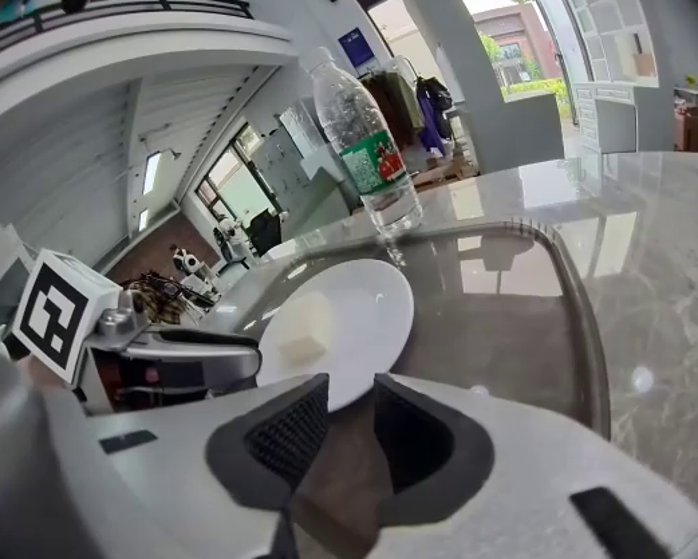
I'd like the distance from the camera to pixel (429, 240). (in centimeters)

about 20.4 centimetres

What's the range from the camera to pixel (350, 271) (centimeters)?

about 19.5 centimetres

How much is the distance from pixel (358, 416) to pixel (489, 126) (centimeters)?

about 152.8 centimetres

